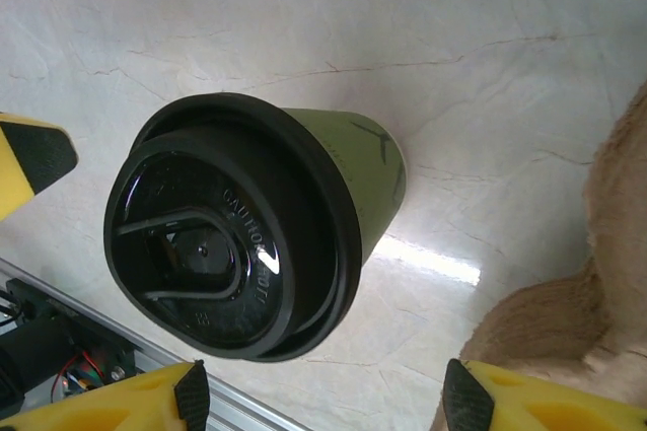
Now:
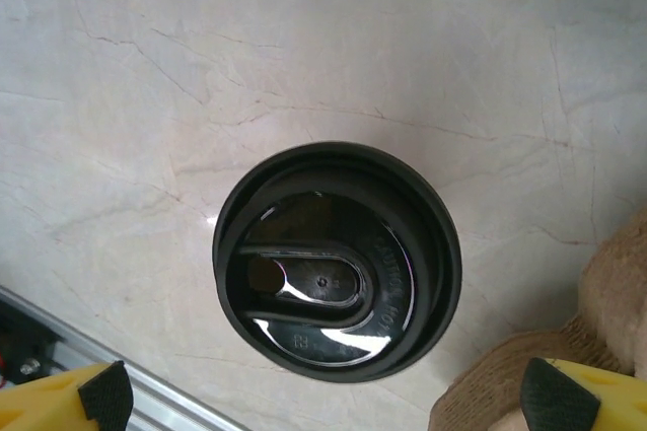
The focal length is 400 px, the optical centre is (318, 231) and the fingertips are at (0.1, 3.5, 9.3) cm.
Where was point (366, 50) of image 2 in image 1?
[303, 3]
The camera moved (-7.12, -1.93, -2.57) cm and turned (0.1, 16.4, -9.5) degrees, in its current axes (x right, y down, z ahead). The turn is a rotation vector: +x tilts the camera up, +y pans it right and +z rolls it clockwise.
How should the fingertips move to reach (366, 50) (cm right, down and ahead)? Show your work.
In image 1: (303, 3)
Lens distortion: small
With the camera's turn undone = (303, 3) rotated by (-0.1, -16.4, 9.5) degrees = (225, -14)
Parallax in x = 225 − 366 = -141 px
Pixels from centre = 225 − 318 = -93 px
Depth = (focal length × move right − pixels from centre × move ahead) / parallax = (400 × (-7.12) − (-93) × (-2.57)) / (-141) = (-2848 − 239.01) / (-141) = -3087.01 / (-141) = 21.9 cm
Right of the camera = (x − centre x) × depth / focal length = (366 − 318) × 21.9 / 400 = 2.6 cm
Down from the camera = (y − centre y) × depth / focal length = (50 − 231) × 21.9 / 400 = -9.9 cm
Offset = (right, down, depth) − fingertips = (2.6, -9.9, 21.9) − (0.1, 3.5, 9.3) = (2.5, -13.4, 12.6) cm
Would the fingertips close on that exact spot? no
